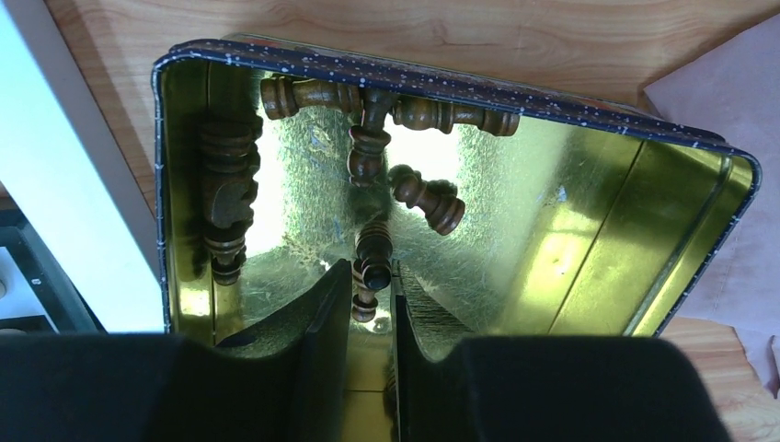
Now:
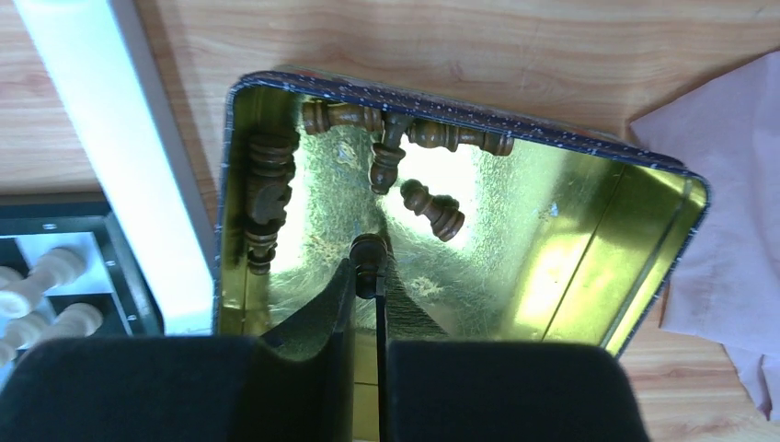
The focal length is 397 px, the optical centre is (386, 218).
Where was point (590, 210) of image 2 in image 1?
[601, 193]
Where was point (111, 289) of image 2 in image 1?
[42, 311]
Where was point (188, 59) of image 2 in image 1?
[104, 26]
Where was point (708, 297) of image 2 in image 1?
[726, 281]
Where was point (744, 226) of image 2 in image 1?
[775, 204]
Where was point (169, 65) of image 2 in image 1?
[80, 35]
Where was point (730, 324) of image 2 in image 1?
[748, 308]
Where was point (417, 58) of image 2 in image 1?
[391, 17]
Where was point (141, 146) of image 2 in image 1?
[50, 141]
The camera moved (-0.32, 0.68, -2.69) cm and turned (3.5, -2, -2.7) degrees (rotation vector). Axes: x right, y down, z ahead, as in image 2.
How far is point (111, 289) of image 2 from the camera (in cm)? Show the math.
Same point in image 1: (42, 311)
Lens distortion: small
Corrected for the turn = (42, 311) rotated by (-3.5, 2, 2.7) degrees = (56, 318)
Disparity in x = 56 − 111 = -55 px
Pixels from centre = 56 − 386 = -330 px
Depth = (focal length × move right − pixels from centre × move ahead) ÷ disparity = (397 × (-0.32) − (-330) × (-2.69)) ÷ (-55) = (-127.04 − 887.7) ÷ (-55) = -1014.74 ÷ (-55) = 18.4 cm
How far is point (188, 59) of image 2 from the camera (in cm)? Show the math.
Same point in image 1: (104, 26)
Lens distortion: small
Corrected for the turn = (104, 26) rotated by (-3.5, 2, 2.7) degrees = (140, 47)
Disparity in x = 140 − 188 = -48 px
Pixels from centre = 140 − 386 = -246 px
Depth = (focal length × move right − pixels from centre × move ahead) ÷ disparity = (397 × (-0.32) − (-246) × (-2.69)) ÷ (-48) = (-127.04 − 661.74) ÷ (-48) = -788.78 ÷ (-48) = 16.4 cm
